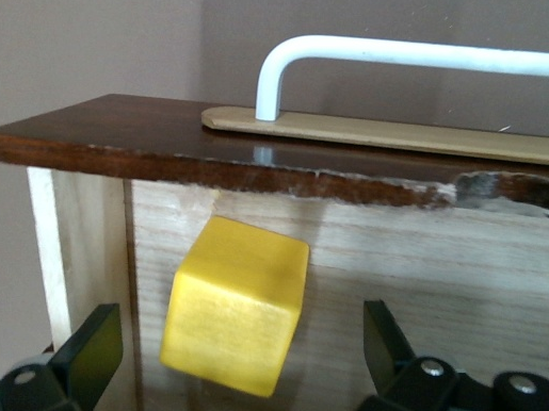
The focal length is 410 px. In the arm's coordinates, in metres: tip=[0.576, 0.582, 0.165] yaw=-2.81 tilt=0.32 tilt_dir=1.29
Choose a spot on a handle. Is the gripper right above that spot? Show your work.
Handle: pixel (306, 46)
Spot straight below the gripper: (243, 309)
Gap right in the image ≈ 0.021 m
Gap up in the image ≈ 0.101 m
Image right, in the arm's axes = (cos(yaw), sin(yaw)) = (cos(-2.81), sin(-2.81)) = (-0.946, -0.326)
Image up, in the arm's axes = (-sin(yaw), cos(yaw)) = (0.326, -0.946)
Move = gap right * image right + gap up * image up = 0.021 * (-0.946, -0.326) + 0.101 * (0.326, -0.946) = (0.013, -0.102) m
New position = tip + move = (0.576, 0.582) + (0.013, -0.102) = (0.589, 0.480) m
Length of the move = sqrt(0.013^2 + (-0.102)^2) = 0.103 m
Lined up (within 0.02 m)? 0.103 >= 0.02, so no
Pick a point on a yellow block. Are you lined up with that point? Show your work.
Yellow block: pixel (236, 306)
Spot straight below the gripper: (243, 309)
Gap right in the image ≈ -0.001 m
Gap up in the image ≈ 0.010 m
Image right, in the arm's axes = (cos(yaw), sin(yaw)) = (cos(-2.81), sin(-2.81)) = (-0.946, -0.326)
Image up, in the arm's axes = (-sin(yaw), cos(yaw)) = (0.326, -0.946)
Move = gap right * image right + gap up * image up = -0.001 * (-0.946, -0.326) + 0.010 * (0.326, -0.946) = (0.004, -0.009) m
New position = tip + move = (0.576, 0.582) + (0.004, -0.009) = (0.580, 0.573) m
Length of the move = sqrt(0.004^2 + (-0.009)^2) = 0.010 m
Lined up (within 0.02 m)? 0.010 < 0.02, so yes
